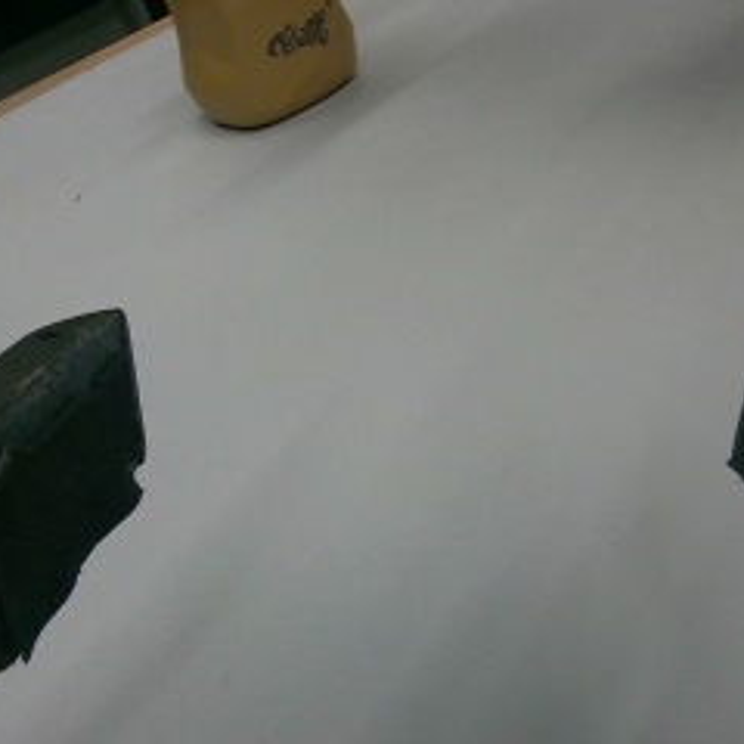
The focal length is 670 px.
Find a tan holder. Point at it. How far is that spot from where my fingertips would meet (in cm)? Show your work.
Where the fingertips would meet: pixel (451, 410), depth ≈ 11.2 cm
Tan holder: pixel (265, 48), depth ≈ 28.8 cm
Forward = object depth - fingertip depth = 28.8 - 11.2 = 17.6 cm
Right of the fingertips ≈ -6.3 cm
Down from the fingertips ≈ -14.6 cm
Distance = sqrt(forward^2 + right^2 + down^2) = sqrt(17.6^2 + (-6.3)^2 + (-14.6)^2) = 23.7 cm
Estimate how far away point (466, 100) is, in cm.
29.9
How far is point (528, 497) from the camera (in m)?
0.151
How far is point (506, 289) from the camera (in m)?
0.203
